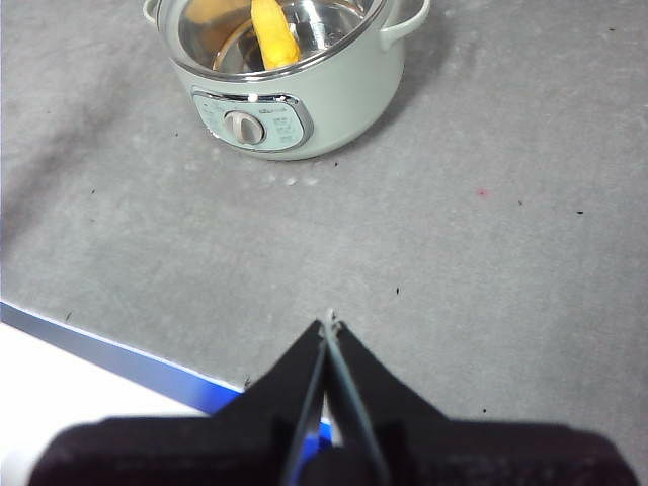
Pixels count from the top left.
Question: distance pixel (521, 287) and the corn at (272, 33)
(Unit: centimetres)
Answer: 36.0 cm.

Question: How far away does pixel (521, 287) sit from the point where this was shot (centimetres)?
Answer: 40.8 cm.

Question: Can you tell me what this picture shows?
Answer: A dark gripper is held over a grey surface with a blue edge, and a pale green electric cooker with a yellow item inside sits near the top.

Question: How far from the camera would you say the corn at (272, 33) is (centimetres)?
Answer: 48.9 cm.

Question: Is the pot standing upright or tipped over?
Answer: Standing upright

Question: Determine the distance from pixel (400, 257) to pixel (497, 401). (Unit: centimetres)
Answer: 15.1 cm.

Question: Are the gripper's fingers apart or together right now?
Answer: The gripper looks closed, with its fingertips together.

